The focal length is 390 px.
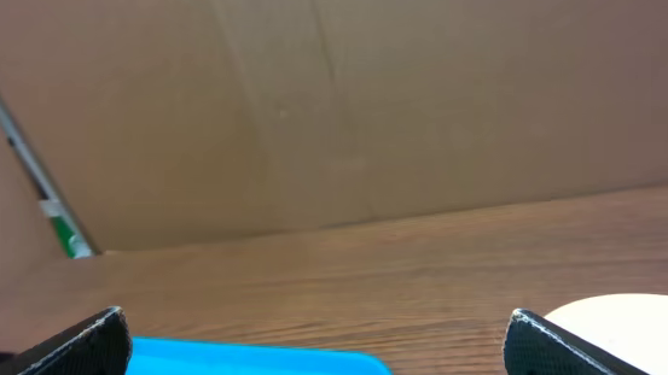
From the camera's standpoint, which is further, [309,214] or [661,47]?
[309,214]

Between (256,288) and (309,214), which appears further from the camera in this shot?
(309,214)

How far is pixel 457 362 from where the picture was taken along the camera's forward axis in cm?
35.2

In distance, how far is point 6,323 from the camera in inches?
27.14

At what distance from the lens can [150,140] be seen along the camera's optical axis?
2.393ft

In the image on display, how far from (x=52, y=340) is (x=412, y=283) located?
1.452 ft

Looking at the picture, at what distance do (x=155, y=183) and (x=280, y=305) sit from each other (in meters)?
0.425

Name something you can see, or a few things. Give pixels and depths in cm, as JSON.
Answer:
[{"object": "plates", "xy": [314, 356], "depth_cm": 38.8}, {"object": "cardboard wall", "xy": [319, 92], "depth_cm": 60.2}]

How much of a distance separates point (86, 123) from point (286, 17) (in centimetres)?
48.5

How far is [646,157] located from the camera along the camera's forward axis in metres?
0.527

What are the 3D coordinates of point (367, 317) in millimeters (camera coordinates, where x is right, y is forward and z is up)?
(37, 442, -146)

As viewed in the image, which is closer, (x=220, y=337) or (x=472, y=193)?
(x=220, y=337)

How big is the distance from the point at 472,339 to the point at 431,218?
0.271 meters

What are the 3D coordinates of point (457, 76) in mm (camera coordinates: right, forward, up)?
(168, 543, 152)

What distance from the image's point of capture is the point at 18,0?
67.2cm

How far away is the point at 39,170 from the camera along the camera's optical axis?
86.3 cm

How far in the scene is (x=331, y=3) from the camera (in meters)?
0.540

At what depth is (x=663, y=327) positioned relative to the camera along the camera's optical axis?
12.13 inches
